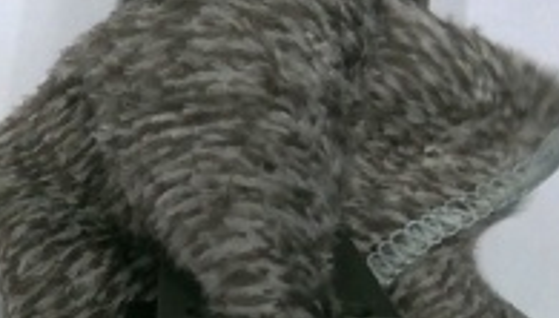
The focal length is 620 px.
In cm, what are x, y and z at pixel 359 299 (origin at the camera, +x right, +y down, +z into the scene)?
(1.0, 1.8, 8.1)

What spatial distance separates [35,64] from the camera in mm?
166

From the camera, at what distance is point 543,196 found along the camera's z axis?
0.170 metres

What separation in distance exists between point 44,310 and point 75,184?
0.065 feet

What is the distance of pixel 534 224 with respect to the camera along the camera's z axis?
6.57 inches

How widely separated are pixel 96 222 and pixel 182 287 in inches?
0.81

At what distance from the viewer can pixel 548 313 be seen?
0.160 metres

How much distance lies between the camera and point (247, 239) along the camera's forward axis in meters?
0.075

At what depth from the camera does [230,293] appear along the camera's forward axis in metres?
0.073

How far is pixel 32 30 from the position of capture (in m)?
0.169

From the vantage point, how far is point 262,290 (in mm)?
73

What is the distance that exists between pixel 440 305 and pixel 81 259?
57 mm

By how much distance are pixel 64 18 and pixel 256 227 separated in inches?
4.74

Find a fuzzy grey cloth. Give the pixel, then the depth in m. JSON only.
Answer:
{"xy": [262, 210], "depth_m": 0.077}

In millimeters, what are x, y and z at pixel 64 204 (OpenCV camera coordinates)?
(-32, 7, 90)
